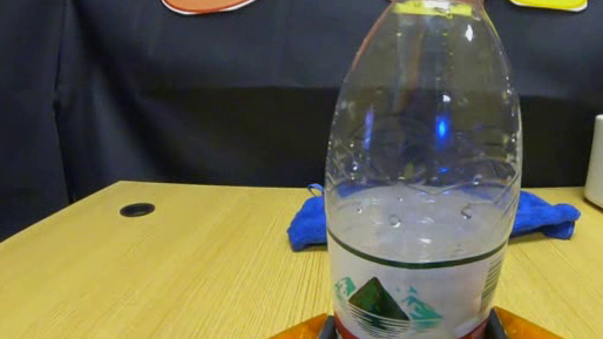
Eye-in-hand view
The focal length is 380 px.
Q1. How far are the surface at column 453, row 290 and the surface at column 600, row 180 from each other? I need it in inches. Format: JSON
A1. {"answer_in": 19.0}

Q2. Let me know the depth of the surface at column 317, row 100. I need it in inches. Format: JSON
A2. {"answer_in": 21.6}

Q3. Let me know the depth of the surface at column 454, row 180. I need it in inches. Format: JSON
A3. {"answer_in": 3.2}

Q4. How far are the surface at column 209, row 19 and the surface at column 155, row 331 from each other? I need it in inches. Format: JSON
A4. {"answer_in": 20.9}

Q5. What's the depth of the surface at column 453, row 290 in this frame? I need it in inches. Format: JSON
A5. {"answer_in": 3.4}

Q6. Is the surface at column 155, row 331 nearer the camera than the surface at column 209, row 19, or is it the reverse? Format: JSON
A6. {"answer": "surface at column 155, row 331"}

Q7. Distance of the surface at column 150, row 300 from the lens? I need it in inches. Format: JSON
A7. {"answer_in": 11.0}

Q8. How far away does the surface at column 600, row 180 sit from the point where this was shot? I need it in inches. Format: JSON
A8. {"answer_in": 15.7}

